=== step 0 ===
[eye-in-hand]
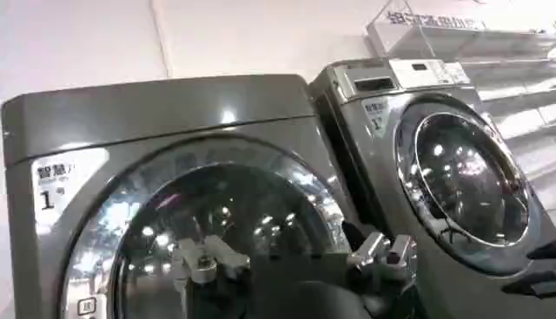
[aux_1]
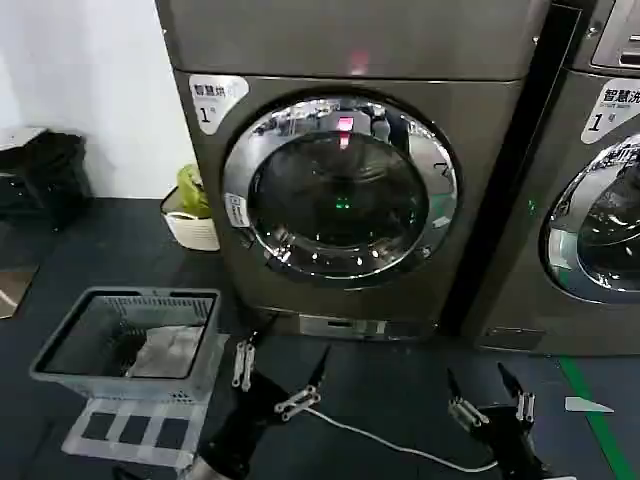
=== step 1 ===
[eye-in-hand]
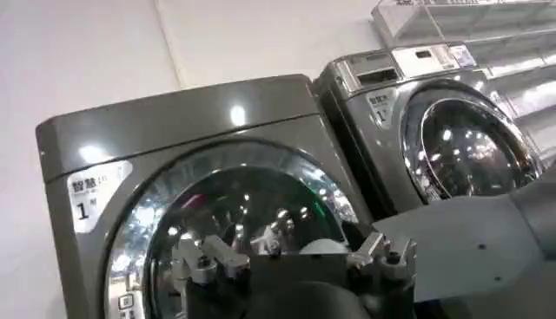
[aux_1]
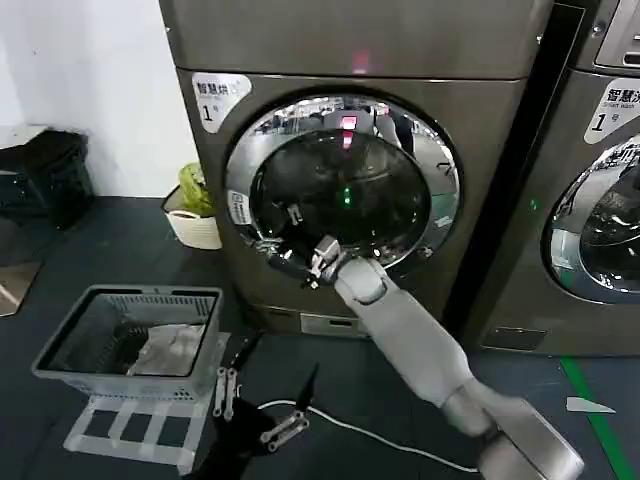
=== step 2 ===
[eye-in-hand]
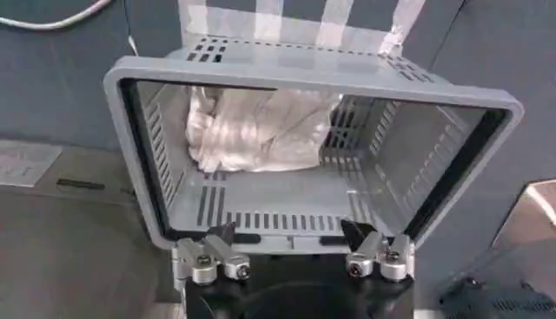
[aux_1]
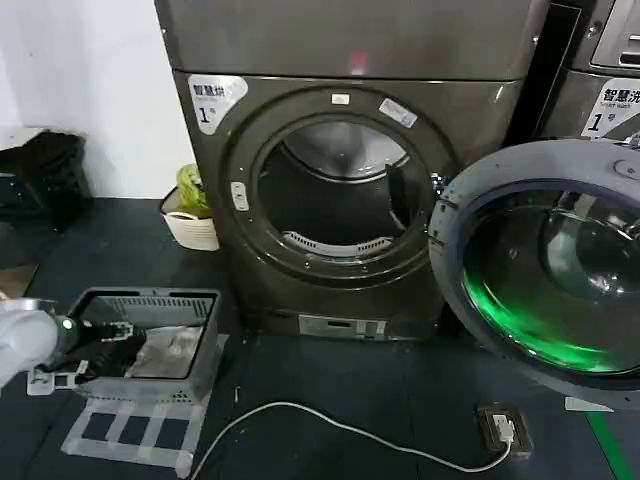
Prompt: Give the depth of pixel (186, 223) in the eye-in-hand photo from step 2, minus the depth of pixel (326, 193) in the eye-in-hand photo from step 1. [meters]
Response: -0.211

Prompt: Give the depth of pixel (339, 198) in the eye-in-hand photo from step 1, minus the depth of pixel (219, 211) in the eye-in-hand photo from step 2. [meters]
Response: 0.180

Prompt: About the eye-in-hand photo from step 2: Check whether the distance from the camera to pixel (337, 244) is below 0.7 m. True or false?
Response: True.

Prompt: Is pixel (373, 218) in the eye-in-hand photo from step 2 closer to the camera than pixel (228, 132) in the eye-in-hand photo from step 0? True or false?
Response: True.

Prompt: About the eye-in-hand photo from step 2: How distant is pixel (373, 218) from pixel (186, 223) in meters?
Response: 0.359

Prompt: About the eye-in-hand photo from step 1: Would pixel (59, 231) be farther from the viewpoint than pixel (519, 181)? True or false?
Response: False.

